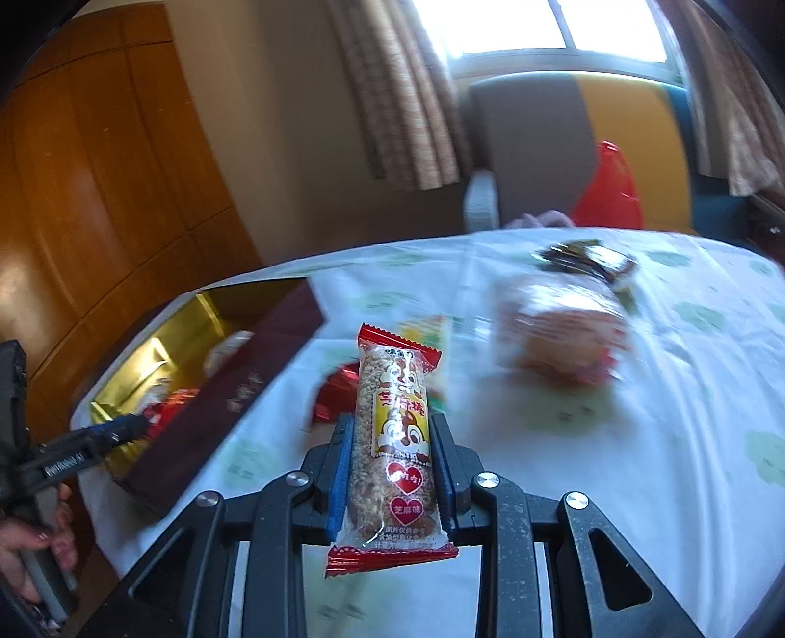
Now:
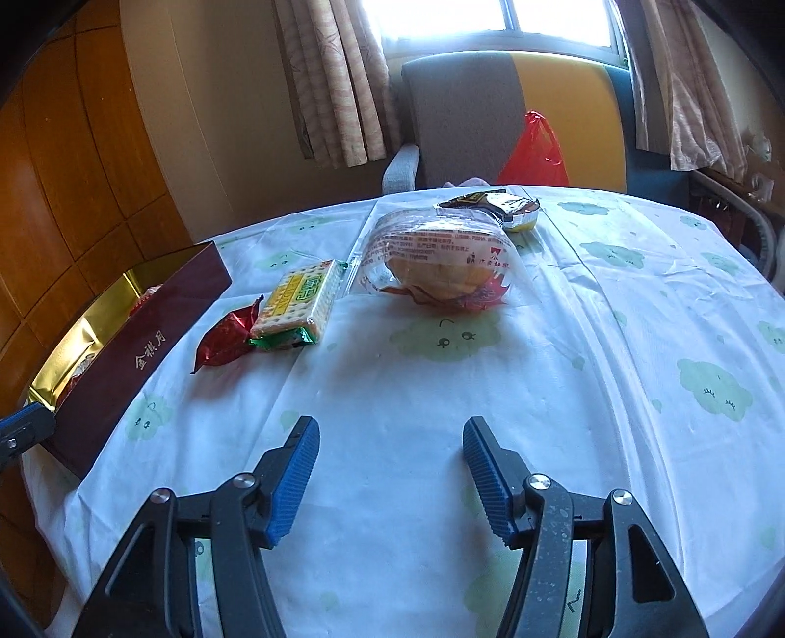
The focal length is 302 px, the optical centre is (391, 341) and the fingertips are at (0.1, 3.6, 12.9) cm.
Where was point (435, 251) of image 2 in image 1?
[566, 332]
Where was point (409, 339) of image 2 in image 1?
[534, 411]
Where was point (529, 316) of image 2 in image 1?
[635, 391]
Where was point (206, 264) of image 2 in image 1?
[300, 300]
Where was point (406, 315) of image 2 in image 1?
[528, 385]
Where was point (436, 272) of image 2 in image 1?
[565, 350]
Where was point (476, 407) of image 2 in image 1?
[592, 483]
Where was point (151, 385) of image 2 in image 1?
[246, 429]
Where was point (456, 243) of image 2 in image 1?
[583, 324]
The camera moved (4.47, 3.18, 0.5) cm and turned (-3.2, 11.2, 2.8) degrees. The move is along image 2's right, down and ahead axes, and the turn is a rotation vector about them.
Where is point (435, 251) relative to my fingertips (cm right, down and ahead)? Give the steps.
Same point in image 1: (566, 332)
Lens distortion: too large to triangulate
Depth ~ 16.2 cm
Right of the camera ~ 2.5 cm
Down from the camera ~ -5.0 cm
Offset = (right, down, depth) - fingertips = (2.5, -5.0, 16.2) - (0.1, 3.6, 12.9) = (2.4, -8.6, 3.3) cm
Between the fingers? no
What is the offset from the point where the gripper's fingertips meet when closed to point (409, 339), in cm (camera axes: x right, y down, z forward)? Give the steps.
Same point in image 1: (534, 411)
Lens distortion: too large to triangulate
Depth ~ 18.0 cm
Right of the camera = (x - centre x) * depth / focal length = (409 - 391) * 18.0 / 302 = 1.1 cm
Down from the camera = (y - centre y) * depth / focal length = (339 - 341) * 18.0 / 302 = -0.1 cm
Offset = (right, down, depth) - fingertips = (1.1, -0.1, 18.0) - (0.1, 3.6, 12.9) = (1.0, -3.7, 5.1) cm
Between the fingers? no
